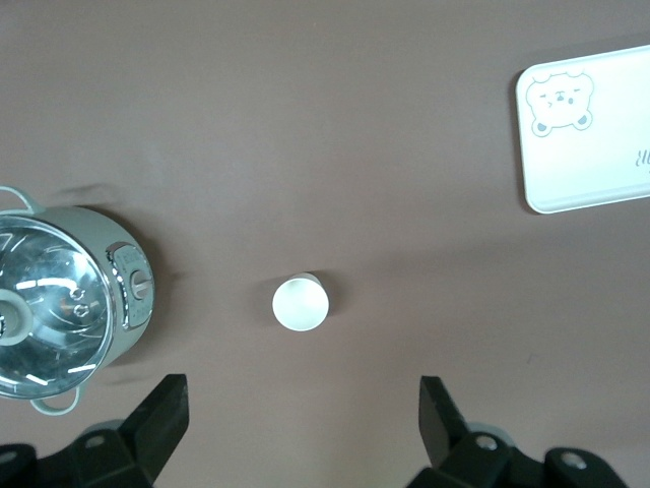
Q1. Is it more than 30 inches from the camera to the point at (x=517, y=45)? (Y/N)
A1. N

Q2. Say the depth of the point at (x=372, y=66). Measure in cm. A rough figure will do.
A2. 58 centimeters

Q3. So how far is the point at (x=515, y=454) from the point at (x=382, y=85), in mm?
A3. 567 millimeters

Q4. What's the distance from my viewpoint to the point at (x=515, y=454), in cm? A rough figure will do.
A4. 10 centimeters

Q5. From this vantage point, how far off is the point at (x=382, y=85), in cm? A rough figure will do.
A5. 59 centimeters

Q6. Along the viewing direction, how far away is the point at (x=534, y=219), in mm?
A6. 618 millimeters

